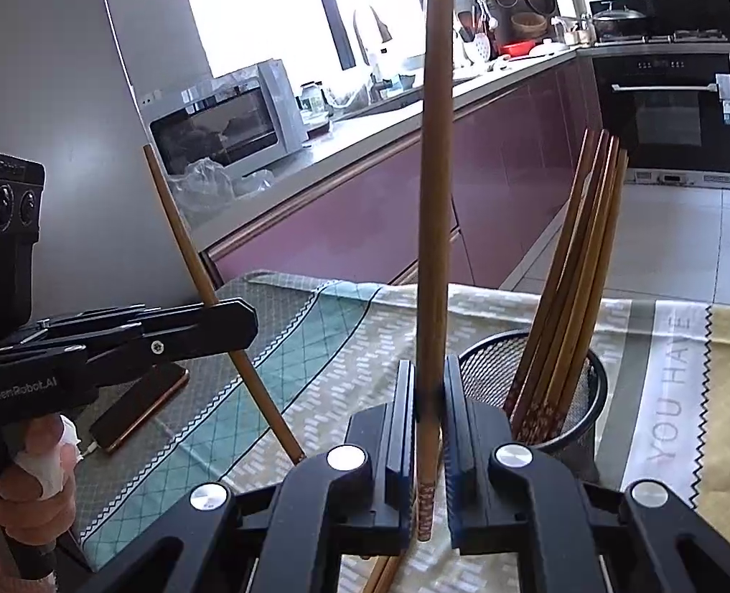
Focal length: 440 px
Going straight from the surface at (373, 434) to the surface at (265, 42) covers 174.5 cm.
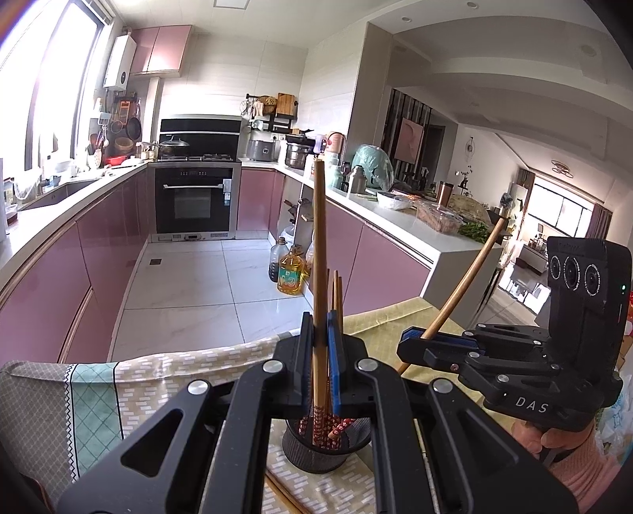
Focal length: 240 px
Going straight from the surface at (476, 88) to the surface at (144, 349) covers 410.0 cm.
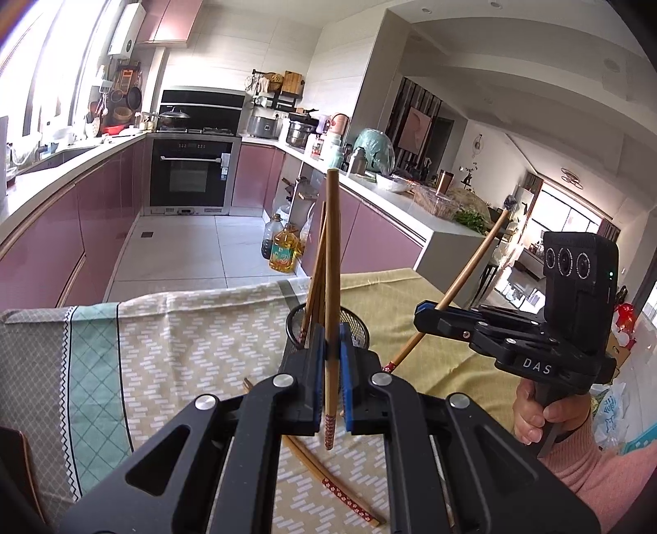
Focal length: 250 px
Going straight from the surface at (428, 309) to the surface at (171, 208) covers 250.8 cm.
